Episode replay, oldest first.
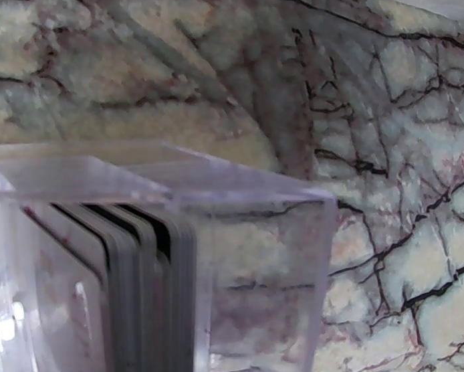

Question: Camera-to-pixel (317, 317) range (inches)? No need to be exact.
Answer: 7 in

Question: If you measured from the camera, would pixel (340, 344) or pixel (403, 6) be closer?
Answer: pixel (403, 6)

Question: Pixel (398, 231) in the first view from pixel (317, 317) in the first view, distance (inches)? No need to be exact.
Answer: 2 in

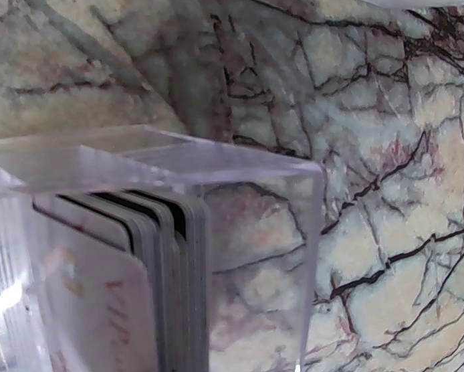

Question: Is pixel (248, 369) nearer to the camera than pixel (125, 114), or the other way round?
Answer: pixel (125, 114)

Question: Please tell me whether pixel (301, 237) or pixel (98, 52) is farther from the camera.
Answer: pixel (301, 237)

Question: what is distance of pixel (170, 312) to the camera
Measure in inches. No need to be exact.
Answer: 3 in

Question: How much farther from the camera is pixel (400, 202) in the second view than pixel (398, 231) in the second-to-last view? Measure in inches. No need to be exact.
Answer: 1 in

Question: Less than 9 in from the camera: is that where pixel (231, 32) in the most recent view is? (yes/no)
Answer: yes

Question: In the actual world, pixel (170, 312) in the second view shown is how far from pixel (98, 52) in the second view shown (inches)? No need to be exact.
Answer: 4 in

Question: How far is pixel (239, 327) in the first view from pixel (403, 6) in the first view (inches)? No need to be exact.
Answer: 6 in

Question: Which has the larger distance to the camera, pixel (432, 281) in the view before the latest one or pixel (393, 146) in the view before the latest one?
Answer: pixel (432, 281) in the view before the latest one

